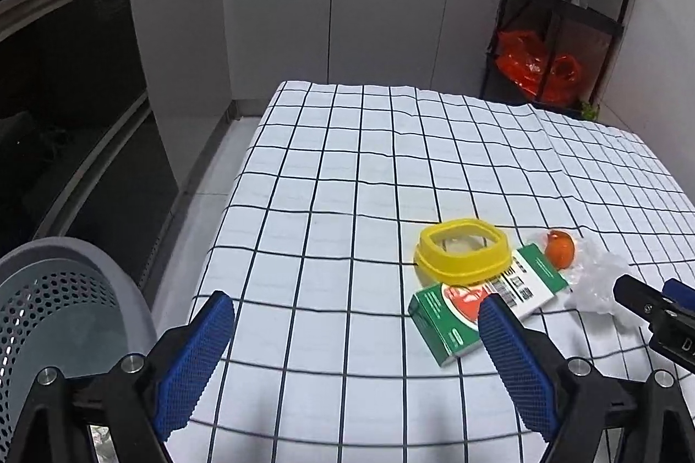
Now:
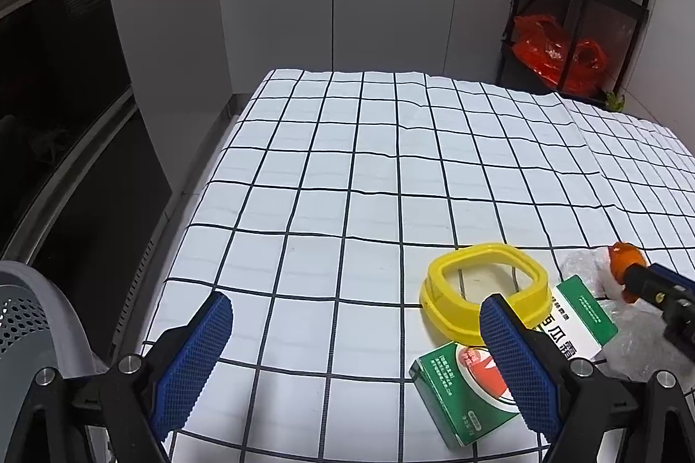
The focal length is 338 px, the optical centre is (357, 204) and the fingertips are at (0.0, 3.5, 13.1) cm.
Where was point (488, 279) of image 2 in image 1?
[463, 242]
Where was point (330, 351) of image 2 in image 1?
[349, 294]
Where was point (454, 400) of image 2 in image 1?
[442, 322]
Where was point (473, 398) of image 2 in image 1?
[456, 321]
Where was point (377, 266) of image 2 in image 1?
[380, 236]
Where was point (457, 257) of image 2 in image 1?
[441, 227]
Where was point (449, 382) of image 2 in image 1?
[438, 310]
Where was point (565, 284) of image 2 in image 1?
[524, 248]
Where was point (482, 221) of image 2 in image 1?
[461, 205]
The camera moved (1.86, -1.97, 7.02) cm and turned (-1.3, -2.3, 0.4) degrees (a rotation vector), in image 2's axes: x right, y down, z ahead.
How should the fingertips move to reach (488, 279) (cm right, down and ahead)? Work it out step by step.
Same point in image 1: (463, 242)
Lens distortion: too large to triangulate
Depth ≈ 20.6 cm
Right of the camera ≈ 8.6 cm
Down from the camera ≈ 4.9 cm
Offset = (right, down, depth) - fingertips = (8.6, 4.9, 20.6) - (0.0, 3.5, 13.1) = (8.6, 1.4, 7.5) cm
Between the fingers? no
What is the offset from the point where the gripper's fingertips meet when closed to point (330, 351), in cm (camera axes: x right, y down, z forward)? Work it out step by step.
Same point in image 1: (349, 294)
Lens distortion: too large to triangulate
Depth ≈ 17.2 cm
Right of the camera ≈ -1.4 cm
Down from the camera ≈ 8.0 cm
Offset = (right, down, depth) - fingertips = (-1.4, 8.0, 17.2) - (0.0, 3.5, 13.1) = (-1.4, 4.5, 4.1) cm
Between the fingers? no
